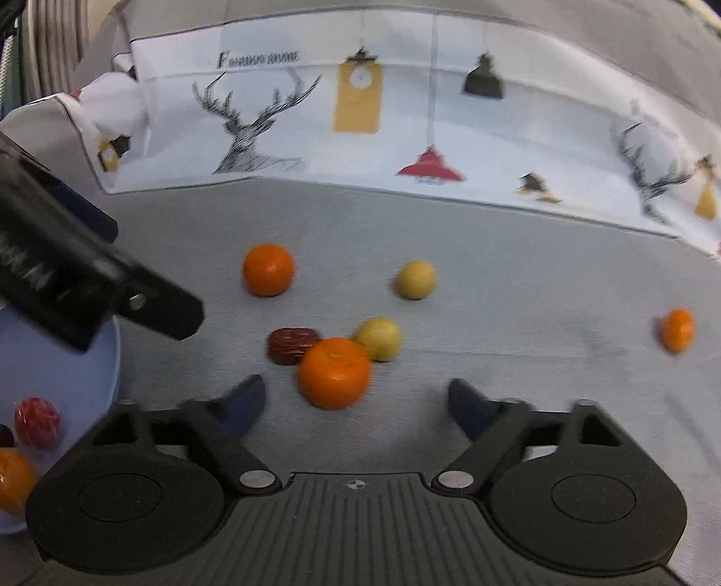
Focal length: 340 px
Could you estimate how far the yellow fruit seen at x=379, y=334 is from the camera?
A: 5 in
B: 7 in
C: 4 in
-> B: 7 in
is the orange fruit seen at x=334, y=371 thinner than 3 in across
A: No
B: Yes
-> B: Yes
